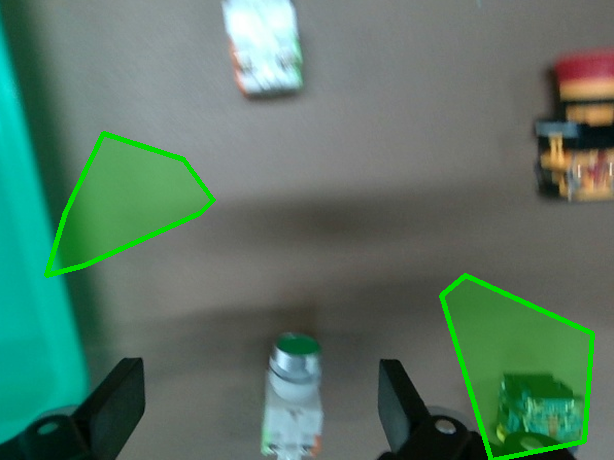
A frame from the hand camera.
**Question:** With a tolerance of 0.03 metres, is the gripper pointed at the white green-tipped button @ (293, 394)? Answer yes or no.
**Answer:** no

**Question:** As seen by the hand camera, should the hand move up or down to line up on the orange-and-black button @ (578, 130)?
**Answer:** up

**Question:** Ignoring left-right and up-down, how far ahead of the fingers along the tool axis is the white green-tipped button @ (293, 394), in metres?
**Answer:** 0.052 metres

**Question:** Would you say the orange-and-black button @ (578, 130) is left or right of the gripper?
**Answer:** right

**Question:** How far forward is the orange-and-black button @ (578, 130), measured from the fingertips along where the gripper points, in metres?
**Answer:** 0.051 metres

